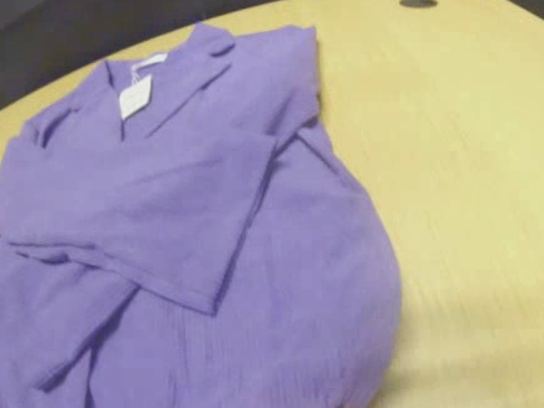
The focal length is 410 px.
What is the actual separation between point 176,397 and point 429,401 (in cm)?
12.8

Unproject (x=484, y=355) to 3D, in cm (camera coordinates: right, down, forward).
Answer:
(10.1, 8.1, 15.8)

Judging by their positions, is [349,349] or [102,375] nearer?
[349,349]

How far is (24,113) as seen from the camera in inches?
23.26

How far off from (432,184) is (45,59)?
2.497ft

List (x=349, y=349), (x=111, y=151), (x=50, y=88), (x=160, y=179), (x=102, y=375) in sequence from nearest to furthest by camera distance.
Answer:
(x=349, y=349), (x=102, y=375), (x=160, y=179), (x=111, y=151), (x=50, y=88)

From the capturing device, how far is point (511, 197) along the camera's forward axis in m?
0.215

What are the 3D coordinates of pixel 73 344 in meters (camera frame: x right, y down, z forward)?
(-0.125, 0.092, 0.209)

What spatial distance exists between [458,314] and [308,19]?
0.475 metres

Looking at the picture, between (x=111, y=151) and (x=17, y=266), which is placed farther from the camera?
(x=111, y=151)

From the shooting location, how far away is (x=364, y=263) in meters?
0.203

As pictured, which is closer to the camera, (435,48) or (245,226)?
(245,226)

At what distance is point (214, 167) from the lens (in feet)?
0.831

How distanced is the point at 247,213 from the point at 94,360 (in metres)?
0.141

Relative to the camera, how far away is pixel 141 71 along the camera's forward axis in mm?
498

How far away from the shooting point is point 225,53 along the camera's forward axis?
1.476 ft

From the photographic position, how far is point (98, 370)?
0.203m

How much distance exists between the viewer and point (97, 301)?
22.8cm

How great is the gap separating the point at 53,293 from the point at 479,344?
0.267 meters

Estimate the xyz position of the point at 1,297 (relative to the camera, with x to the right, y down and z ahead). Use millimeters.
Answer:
(-220, 74, 257)

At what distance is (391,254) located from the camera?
205 millimetres

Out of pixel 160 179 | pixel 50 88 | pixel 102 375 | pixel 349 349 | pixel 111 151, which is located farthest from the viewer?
pixel 50 88

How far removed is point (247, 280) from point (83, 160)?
257mm
